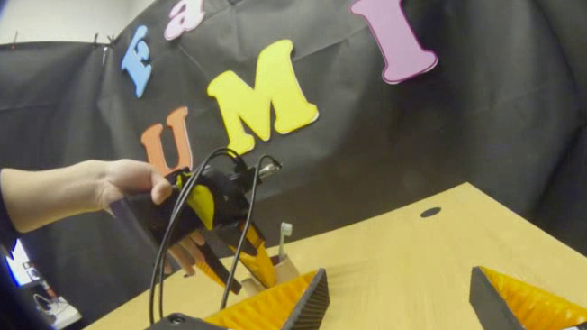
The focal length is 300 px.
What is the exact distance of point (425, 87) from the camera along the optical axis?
0.653 meters

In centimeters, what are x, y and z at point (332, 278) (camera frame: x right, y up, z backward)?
(6.0, -24.7, -52.3)

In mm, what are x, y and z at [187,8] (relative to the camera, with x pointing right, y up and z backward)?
(-582, 778, -1130)

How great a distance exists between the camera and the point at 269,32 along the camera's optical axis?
35.06 inches

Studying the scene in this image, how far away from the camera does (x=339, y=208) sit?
812 millimetres

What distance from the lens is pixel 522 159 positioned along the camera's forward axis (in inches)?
21.81

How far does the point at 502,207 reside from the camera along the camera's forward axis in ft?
1.381

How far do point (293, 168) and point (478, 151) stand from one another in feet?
1.692

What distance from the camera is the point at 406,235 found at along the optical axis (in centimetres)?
54.8

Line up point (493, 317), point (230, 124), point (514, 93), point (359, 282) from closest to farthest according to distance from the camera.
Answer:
point (493, 317) < point (359, 282) < point (514, 93) < point (230, 124)

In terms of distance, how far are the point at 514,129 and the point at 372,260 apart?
50.1cm

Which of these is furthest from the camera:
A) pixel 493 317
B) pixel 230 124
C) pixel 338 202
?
pixel 230 124

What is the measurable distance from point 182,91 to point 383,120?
0.837 meters

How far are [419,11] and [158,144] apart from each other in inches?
45.15

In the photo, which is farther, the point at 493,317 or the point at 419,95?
the point at 419,95

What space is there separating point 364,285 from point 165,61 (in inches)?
50.20

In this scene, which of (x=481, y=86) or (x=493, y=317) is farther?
(x=481, y=86)

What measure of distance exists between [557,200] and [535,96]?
0.340m

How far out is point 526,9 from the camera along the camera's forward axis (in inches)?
18.23

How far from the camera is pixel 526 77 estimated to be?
1.670ft

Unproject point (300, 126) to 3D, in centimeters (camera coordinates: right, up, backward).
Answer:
(1.7, 12.3, -82.9)

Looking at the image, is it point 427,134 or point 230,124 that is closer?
point 427,134

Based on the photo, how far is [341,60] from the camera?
0.748m
